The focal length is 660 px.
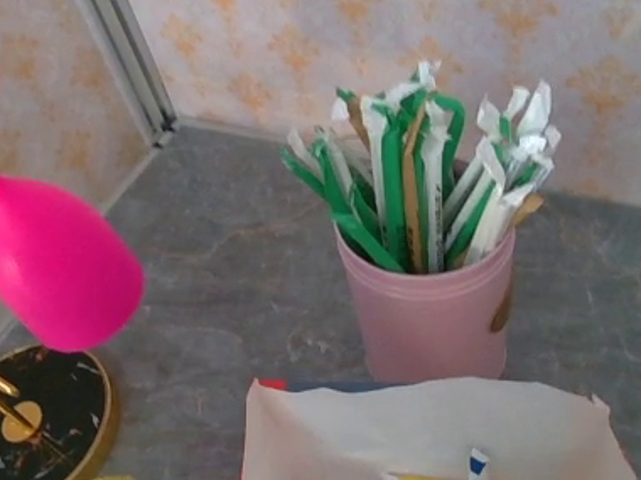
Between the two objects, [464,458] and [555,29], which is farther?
[555,29]

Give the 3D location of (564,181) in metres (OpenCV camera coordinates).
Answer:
(0.217, -0.053, 0.610)

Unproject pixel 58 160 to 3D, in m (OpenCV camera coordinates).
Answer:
(-0.292, -0.089, 0.716)

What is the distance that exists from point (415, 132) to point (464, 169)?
3.11 inches

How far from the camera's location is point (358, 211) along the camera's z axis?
0.38 meters

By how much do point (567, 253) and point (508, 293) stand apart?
6.06 inches

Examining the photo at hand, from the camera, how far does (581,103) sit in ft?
1.81

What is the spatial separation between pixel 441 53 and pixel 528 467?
0.43 meters

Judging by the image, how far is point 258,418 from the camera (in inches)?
8.26

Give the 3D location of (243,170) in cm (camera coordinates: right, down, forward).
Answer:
(-8.2, -7.3, 69.9)

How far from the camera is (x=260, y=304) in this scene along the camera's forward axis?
57.8 centimetres

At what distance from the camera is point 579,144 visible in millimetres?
580

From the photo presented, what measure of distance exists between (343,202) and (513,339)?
202 mm

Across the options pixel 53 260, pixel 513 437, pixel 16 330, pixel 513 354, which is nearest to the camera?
pixel 513 437

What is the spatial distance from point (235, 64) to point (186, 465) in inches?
16.56

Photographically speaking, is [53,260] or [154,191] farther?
[154,191]

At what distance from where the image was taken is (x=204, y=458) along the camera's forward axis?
0.49 metres

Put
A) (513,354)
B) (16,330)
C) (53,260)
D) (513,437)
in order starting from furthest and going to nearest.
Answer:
1. (16,330)
2. (513,354)
3. (53,260)
4. (513,437)

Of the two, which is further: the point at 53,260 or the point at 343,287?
the point at 343,287

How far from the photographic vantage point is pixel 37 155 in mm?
690

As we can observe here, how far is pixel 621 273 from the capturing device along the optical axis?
53.3 cm

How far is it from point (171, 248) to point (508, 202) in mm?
396

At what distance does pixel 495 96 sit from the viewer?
1.919 ft
